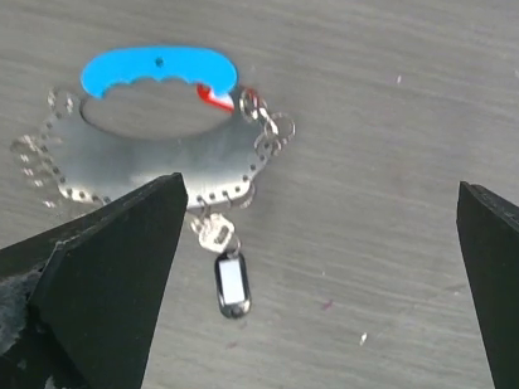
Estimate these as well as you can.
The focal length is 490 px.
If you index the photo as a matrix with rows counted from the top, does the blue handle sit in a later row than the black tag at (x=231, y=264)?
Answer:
No.
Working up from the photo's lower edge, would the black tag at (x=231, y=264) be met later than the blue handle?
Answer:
No.
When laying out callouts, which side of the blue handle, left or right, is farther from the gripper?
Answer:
Left.
